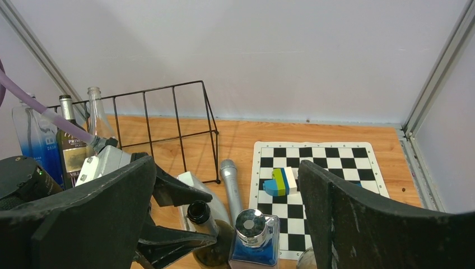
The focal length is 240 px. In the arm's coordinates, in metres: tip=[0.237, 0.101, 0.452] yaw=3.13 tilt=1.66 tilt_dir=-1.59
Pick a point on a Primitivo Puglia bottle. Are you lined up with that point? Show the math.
Primitivo Puglia bottle: at (212, 255)
Where the gripper would land if lowered straight down: (250, 255)
Offset right in the picture: about -0.062 m
Offset up in the picture: about 0.028 m
Picture right, in the arm's axes = (cos(yaw), sin(yaw)) = (cos(3.13), sin(3.13)) = (-1.000, 0.012)
Picture up, in the arm's axes = (-sin(yaw), cos(yaw)) = (-0.012, -1.000)
Move = offset right * picture right + offset up * picture up = -0.062 * (-1.000, 0.012) + 0.028 * (-0.012, -1.000) = (0.062, -0.029) m
New position = tip + move = (0.237, 0.101) + (0.062, -0.029) = (0.299, 0.072) m
Distance to move = sqrt(0.062^2 + (-0.029)^2) = 0.068 m
Lined up (within 0.02 m)? 0.068 >= 0.02, so no
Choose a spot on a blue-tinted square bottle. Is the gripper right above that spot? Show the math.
Blue-tinted square bottle: at (254, 247)
Where the gripper would land if lowered straight down: (250, 255)
Offset right in the picture: about 0.005 m
Offset up in the picture: about 0.006 m
Picture right, in the arm's axes = (cos(yaw), sin(yaw)) = (cos(3.13), sin(3.13)) = (-1.000, 0.012)
Picture up, in the arm's axes = (-sin(yaw), cos(yaw)) = (-0.012, -1.000)
Move = offset right * picture right + offset up * picture up = 0.005 * (-1.000, 0.012) + 0.006 * (-0.012, -1.000) = (-0.005, -0.006) m
New position = tip + move = (0.237, 0.101) + (-0.005, -0.006) = (0.232, 0.095) m
Distance to move = sqrt((-0.005)^2 + (-0.006)^2) = 0.008 m
Lined up (within 0.02 m)? 0.008 < 0.02, so yes
